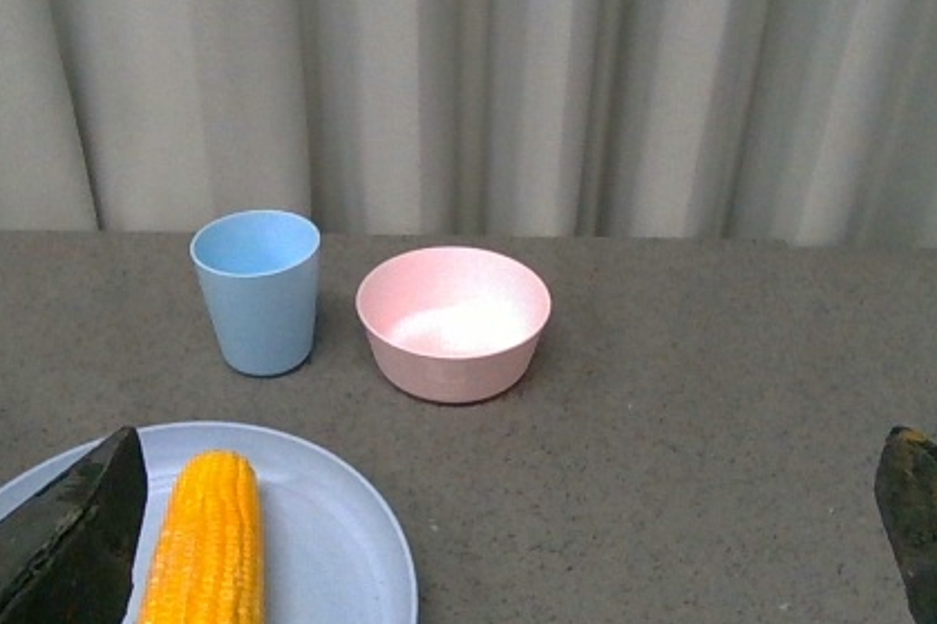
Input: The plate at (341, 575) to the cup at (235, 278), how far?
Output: 7.0 inches
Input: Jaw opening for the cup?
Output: 2.6 inches
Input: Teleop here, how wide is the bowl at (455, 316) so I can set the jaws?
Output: 4.4 inches
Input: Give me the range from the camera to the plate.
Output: 16.3 inches
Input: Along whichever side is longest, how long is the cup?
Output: 4.1 inches
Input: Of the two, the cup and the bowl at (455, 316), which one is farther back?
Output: the bowl
